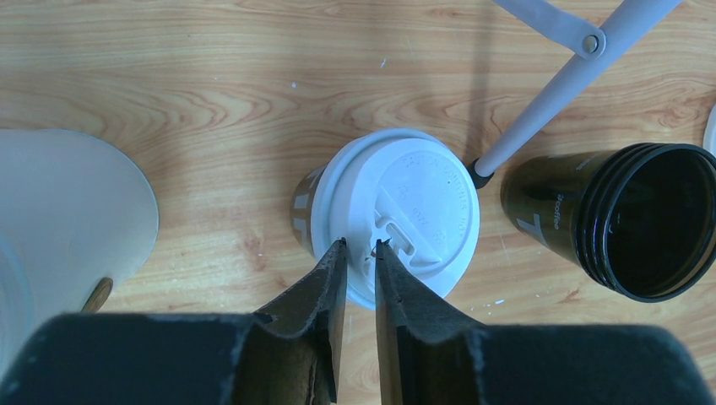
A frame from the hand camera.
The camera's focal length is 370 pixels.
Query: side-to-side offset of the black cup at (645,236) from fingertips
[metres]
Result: My estimate is 0.187 metres to the right.
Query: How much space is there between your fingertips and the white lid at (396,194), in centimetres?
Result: Roughly 2.8 centimetres.
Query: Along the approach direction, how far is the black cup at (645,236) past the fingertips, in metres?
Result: Looks like 0.054 metres.
